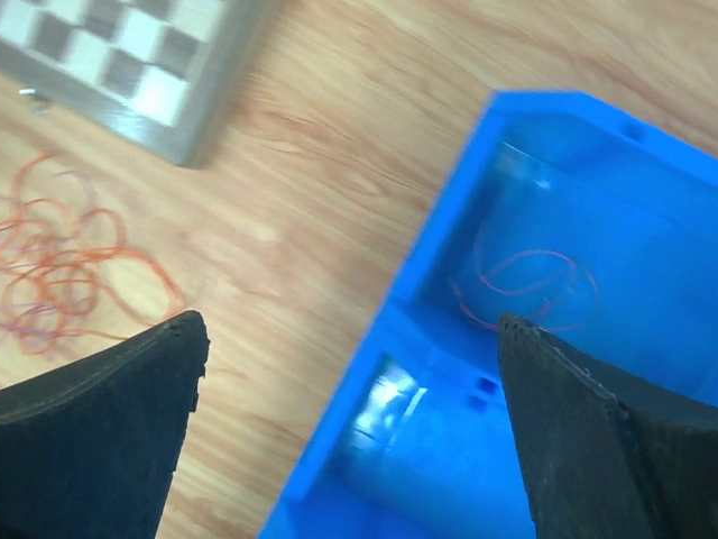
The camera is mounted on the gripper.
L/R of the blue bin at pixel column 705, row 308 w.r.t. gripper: Right.
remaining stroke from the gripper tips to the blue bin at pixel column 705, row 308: 10.6cm.
